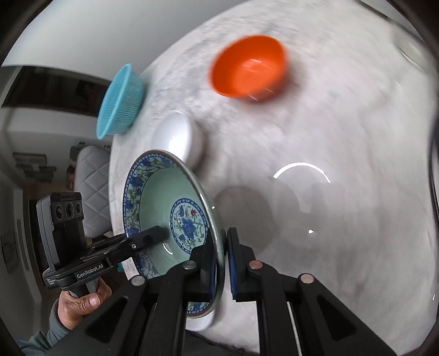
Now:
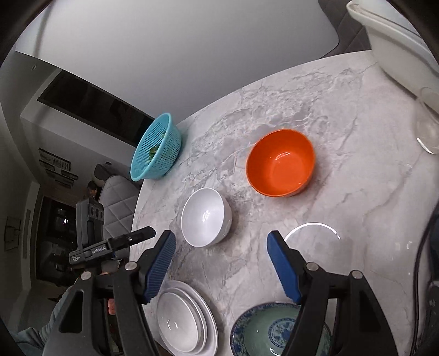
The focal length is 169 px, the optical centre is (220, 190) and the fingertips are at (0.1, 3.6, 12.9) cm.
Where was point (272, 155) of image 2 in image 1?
[237, 63]
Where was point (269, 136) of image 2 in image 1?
[232, 47]
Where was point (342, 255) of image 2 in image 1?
[342, 160]
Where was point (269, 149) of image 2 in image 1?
[234, 58]
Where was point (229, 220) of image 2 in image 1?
[199, 144]
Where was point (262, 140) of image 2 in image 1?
[226, 52]
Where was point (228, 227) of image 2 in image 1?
[200, 151]
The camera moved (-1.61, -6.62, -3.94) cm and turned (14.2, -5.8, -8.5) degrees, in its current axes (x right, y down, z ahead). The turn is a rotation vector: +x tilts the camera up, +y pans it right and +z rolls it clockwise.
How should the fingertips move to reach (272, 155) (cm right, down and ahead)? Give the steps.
Match in image 1: (237, 63)
Lens distortion: too large to triangulate
Estimated depth ~ 28.3 cm
Right of the camera ~ 9.1 cm
Down from the camera ~ -6.1 cm
Offset = (right, down, depth) - fingertips = (9.1, -6.1, 28.3) - (0.1, 3.6, 12.9) = (9.0, -9.7, 15.4) cm
Between the fingers? no
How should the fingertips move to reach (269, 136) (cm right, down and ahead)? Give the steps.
Match in image 1: (232, 47)
Lens distortion: too large to triangulate
Estimated depth ~ 26.1 cm
Right of the camera ~ 8.1 cm
Down from the camera ~ -8.9 cm
Offset = (right, down, depth) - fingertips = (8.1, -8.9, 26.1) - (0.1, 3.6, 12.9) = (8.0, -12.5, 13.2) cm
Between the fingers? no
